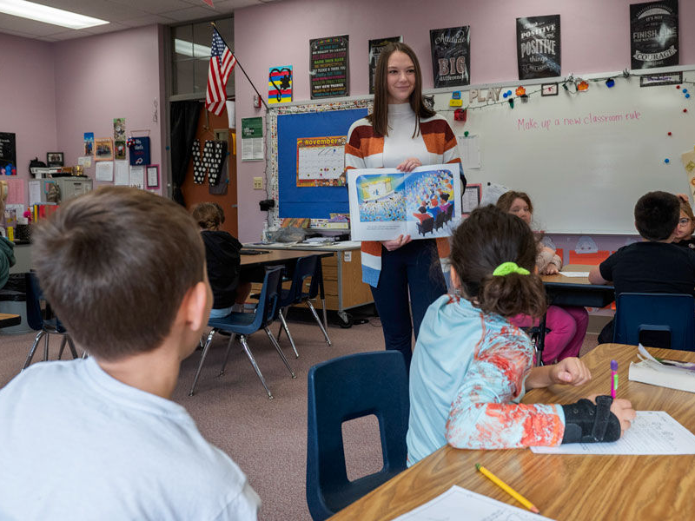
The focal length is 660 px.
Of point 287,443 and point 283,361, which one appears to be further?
point 283,361

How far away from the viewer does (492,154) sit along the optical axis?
5.59 meters

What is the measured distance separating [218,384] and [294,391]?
1.68ft

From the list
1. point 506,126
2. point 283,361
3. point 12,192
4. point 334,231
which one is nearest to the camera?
point 283,361

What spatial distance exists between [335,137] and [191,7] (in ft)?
7.22

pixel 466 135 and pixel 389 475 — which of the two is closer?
pixel 389 475

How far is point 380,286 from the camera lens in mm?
2418

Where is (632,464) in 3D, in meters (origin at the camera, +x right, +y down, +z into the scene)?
(0.45, 0.32, 1.04)

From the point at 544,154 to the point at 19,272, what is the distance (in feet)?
16.7

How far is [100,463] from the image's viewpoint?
66 cm

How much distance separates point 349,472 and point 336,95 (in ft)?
14.5

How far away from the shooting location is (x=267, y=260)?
15.7 feet

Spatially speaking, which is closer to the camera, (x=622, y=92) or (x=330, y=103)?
(x=622, y=92)

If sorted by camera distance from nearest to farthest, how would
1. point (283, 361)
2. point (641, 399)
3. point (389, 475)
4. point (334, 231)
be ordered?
point (641, 399) → point (389, 475) → point (283, 361) → point (334, 231)

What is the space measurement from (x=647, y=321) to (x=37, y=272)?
2.59 meters

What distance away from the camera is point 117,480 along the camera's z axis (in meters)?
0.65

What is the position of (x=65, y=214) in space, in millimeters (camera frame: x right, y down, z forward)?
(-307, -51, 724)

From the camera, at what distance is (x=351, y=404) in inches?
61.4

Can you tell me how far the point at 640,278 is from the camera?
2.95 meters

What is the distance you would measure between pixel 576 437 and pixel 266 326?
306cm

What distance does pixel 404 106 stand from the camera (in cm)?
248

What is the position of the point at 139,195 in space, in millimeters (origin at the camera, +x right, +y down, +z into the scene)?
(-234, -73, 747)

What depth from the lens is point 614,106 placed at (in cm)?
505
